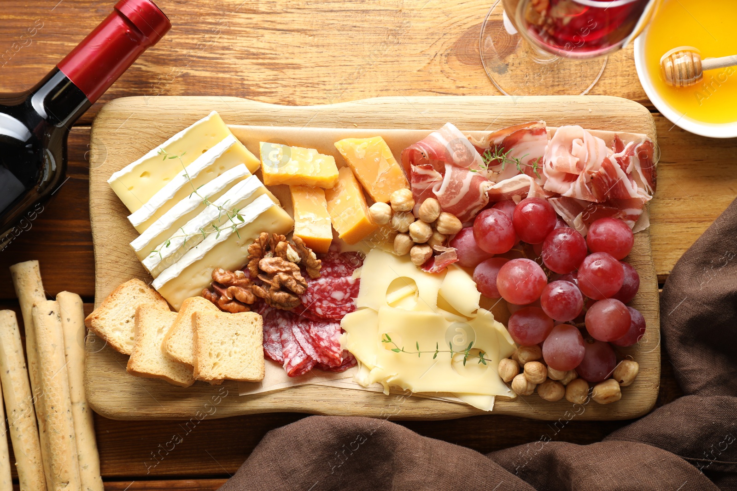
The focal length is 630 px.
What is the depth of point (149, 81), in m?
0.46
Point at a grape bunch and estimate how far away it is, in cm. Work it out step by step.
Pixel: (556, 283)
Edges: (480, 213), (630, 345)
Apparent size = sqrt((630 - 480)**2 + (345 - 213)**2) = 200 px
Actual size ~ 13.3 cm
Distance = focal length * actual size / apparent size = 630 * 13.3 / 200 = 41.9 cm
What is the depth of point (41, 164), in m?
0.40
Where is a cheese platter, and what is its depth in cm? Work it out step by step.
Pixel: (377, 251)
Edges: (94, 233), (652, 268)
Apparent size = sqrt((652 - 94)**2 + (268 - 233)**2) = 559 px
Actual size ~ 38.5 cm
Distance = focal length * actual size / apparent size = 630 * 38.5 / 559 = 43.4 cm
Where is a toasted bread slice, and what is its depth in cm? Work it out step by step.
Pixel: (153, 349)
Edges: (141, 305), (169, 383)
Apparent size = sqrt((169 - 141)**2 + (383 - 305)**2) = 83 px
Actual size ~ 5.5 cm
Distance = focal length * actual size / apparent size = 630 * 5.5 / 83 = 41.7 cm
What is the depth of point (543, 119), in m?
0.44
